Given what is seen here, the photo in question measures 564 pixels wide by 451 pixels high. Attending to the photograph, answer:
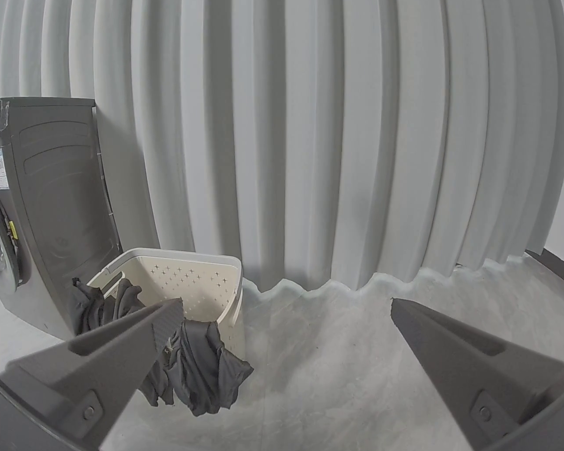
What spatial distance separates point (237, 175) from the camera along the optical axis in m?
0.82

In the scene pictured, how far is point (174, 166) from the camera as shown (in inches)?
31.46

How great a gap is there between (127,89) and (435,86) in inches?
45.44

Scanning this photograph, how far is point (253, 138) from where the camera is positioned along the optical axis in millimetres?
698

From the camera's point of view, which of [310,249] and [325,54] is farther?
[310,249]

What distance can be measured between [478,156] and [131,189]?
141.5cm

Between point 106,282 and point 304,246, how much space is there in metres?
0.68

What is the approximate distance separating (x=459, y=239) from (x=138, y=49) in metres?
1.50

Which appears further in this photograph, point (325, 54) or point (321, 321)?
point (321, 321)

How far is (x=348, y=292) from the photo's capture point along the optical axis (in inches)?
38.59

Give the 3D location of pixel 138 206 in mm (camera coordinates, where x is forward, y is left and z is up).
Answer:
(871, 613, 63)

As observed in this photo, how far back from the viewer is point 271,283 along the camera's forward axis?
983 mm

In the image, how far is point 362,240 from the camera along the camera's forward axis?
858 millimetres

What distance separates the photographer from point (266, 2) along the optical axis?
508 mm

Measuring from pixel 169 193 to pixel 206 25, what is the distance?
2.039 feet

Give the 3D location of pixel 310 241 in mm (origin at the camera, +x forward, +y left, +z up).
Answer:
(872, -109, -61)

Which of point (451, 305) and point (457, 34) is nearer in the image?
point (457, 34)

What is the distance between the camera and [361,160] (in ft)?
2.47

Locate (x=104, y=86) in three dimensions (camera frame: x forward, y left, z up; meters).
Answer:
(0.611, 0.676, 0.493)

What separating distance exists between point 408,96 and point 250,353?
3.468ft

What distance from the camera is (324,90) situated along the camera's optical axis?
0.64 m
